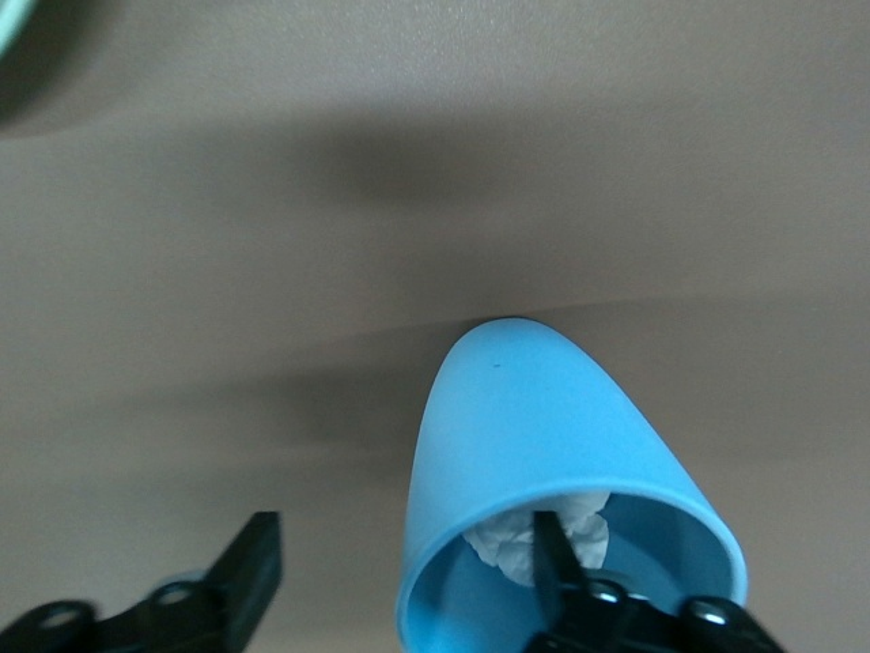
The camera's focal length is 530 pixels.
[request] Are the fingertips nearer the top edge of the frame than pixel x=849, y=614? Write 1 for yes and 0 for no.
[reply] 1
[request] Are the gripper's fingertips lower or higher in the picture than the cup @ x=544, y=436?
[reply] lower
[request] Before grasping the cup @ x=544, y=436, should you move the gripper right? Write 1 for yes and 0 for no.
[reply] 1
